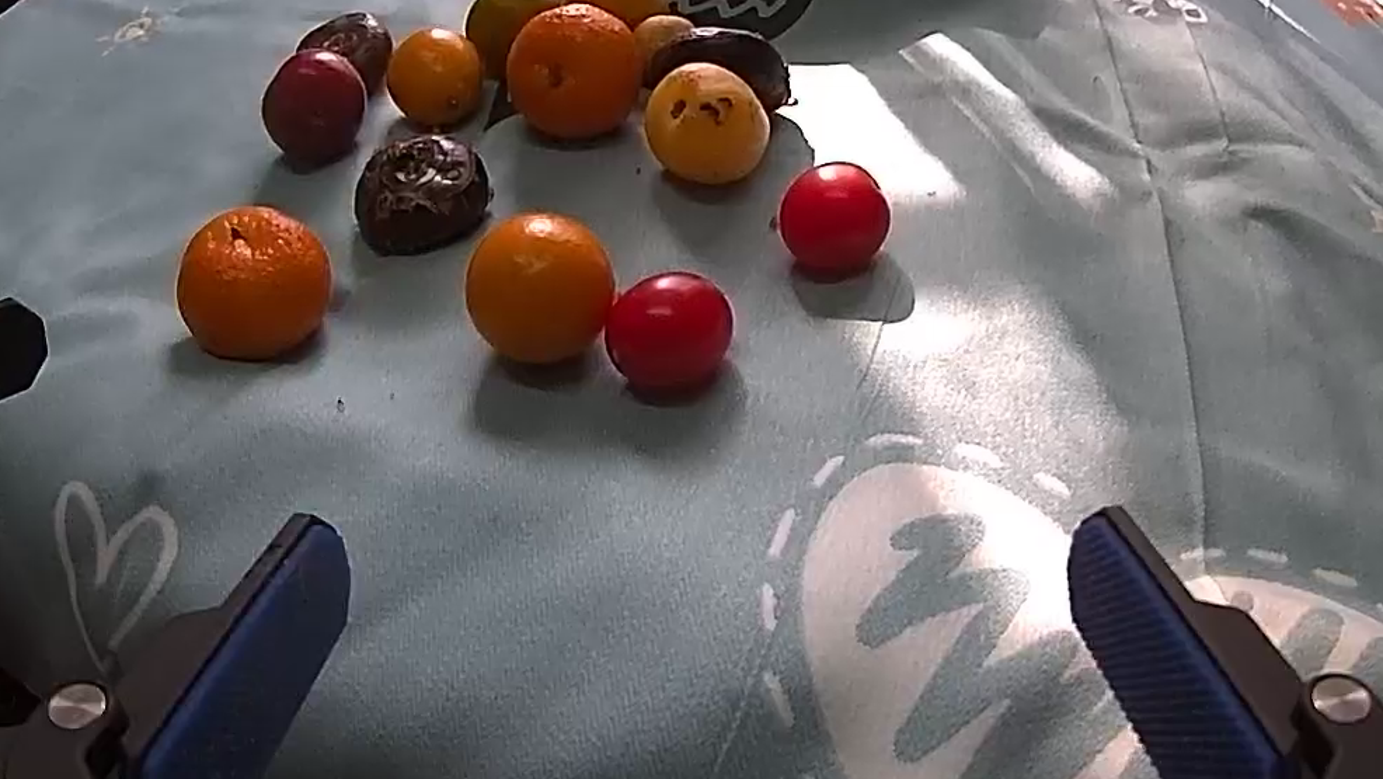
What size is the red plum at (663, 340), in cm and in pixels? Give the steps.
Physical span ≈ 3.1 cm
Opposite edges: (618, 371), (727, 298)
Span in pixels = √((727 − 618)² + (371 − 298)²) = 131 px
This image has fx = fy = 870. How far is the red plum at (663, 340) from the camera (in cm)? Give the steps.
Distance = focal length × physical span ÷ span in pixels = 870 × 3.1 ÷ 131 = 20.6 cm
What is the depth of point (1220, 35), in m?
0.349
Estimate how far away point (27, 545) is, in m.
0.157
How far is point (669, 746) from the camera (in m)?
0.133
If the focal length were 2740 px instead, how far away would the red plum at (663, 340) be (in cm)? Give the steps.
Distance = focal length × physical span ÷ span in pixels = 2740 × 3.1 ÷ 131 = 64.8 cm
